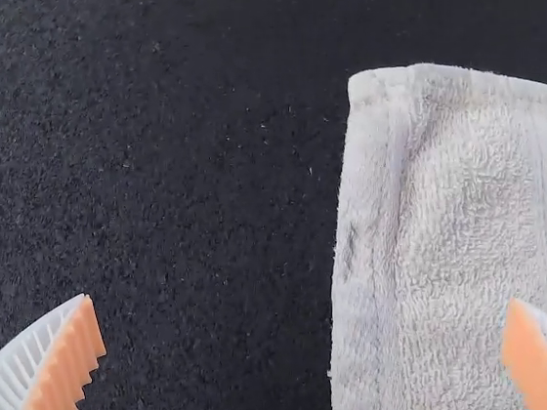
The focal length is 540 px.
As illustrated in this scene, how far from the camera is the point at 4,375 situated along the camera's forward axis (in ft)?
0.301

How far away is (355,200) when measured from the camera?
15.7cm

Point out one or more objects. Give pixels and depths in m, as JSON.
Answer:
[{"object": "towel", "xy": [457, 232], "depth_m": 0.151}]

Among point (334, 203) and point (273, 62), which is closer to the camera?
point (334, 203)

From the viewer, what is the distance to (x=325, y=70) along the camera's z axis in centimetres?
17.5

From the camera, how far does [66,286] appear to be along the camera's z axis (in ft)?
0.501

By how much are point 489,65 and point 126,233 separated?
13.6cm

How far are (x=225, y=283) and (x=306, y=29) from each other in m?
0.094

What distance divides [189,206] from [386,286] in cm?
6.2

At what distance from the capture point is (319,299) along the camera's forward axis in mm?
147

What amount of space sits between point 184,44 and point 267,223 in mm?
75

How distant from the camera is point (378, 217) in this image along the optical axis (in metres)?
0.154

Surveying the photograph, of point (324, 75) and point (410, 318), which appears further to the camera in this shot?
point (324, 75)

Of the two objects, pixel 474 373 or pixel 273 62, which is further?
pixel 273 62

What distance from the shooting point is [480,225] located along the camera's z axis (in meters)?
0.151

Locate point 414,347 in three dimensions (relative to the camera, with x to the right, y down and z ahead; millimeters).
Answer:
(38, 39, 140)

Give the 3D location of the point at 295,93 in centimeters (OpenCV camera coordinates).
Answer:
(0.7, -3.7, 17.3)

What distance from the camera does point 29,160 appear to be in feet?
0.559
